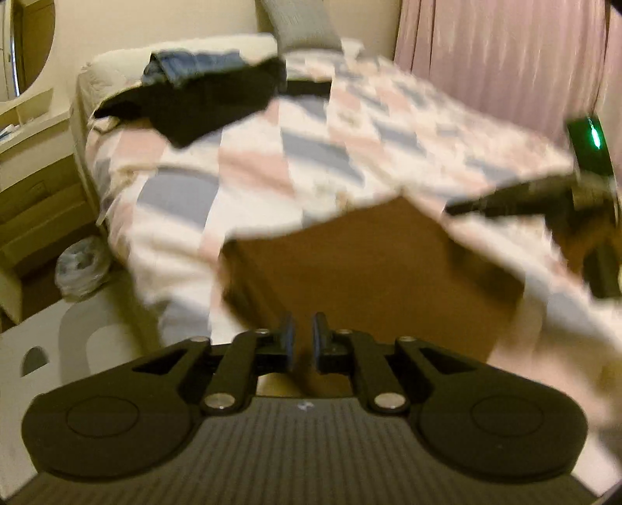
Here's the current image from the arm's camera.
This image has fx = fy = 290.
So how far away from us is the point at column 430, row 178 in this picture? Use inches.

About 20.0 inches

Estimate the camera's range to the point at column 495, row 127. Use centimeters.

About 86.6 centimeters

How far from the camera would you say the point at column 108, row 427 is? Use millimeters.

About 43 millimeters

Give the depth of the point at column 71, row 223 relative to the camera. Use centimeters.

About 89.7 centimeters

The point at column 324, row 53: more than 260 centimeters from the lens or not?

Nope

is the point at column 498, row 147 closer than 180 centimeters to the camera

Yep

